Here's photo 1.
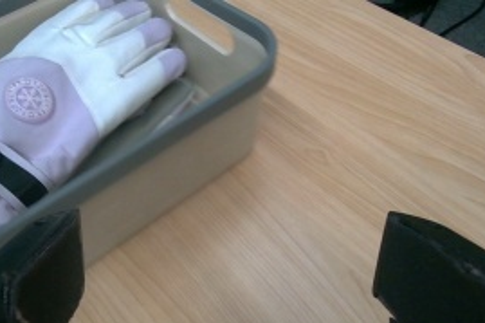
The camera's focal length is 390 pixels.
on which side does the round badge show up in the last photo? Left
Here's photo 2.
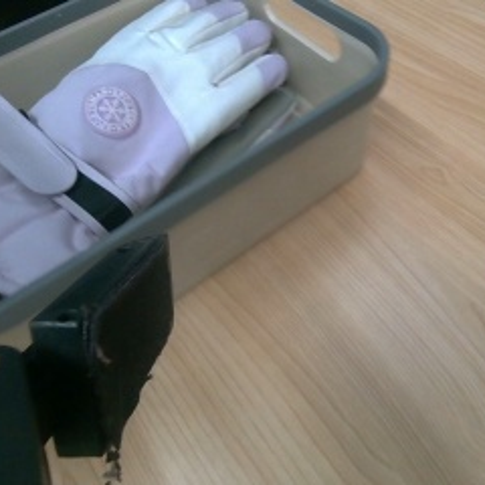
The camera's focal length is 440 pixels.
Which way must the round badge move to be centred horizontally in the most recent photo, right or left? Right
